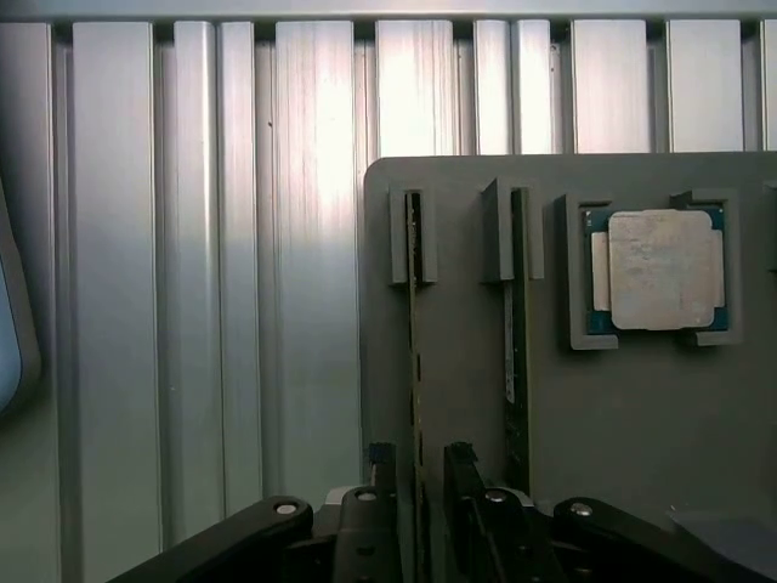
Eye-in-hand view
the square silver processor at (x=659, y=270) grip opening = 0.041 meters
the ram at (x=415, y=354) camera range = 0.170 meters
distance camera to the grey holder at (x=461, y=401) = 0.182 meters
